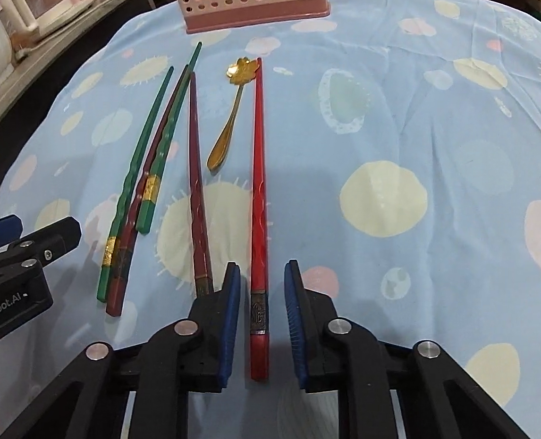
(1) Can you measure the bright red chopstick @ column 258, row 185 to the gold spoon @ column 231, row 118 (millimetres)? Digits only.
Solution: 68
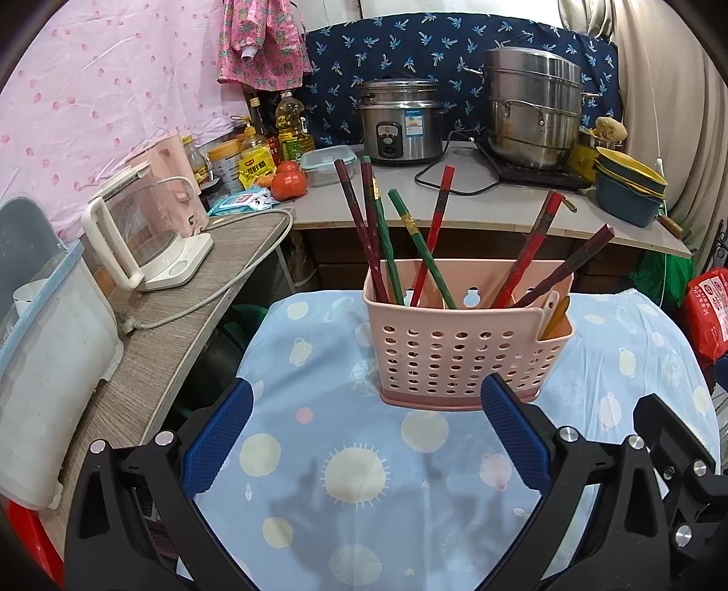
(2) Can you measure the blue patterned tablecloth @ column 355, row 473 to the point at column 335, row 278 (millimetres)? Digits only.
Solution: 623
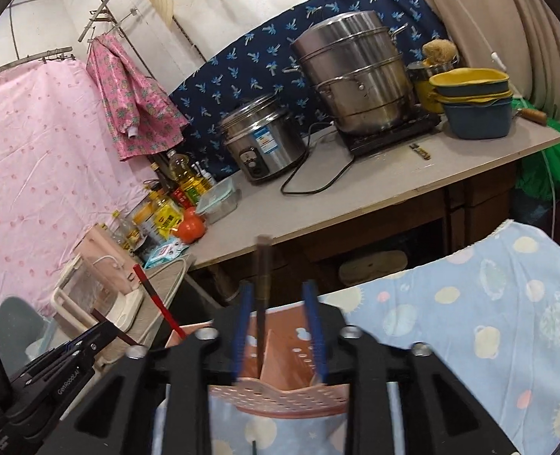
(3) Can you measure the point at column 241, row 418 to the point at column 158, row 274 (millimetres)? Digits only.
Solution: 497
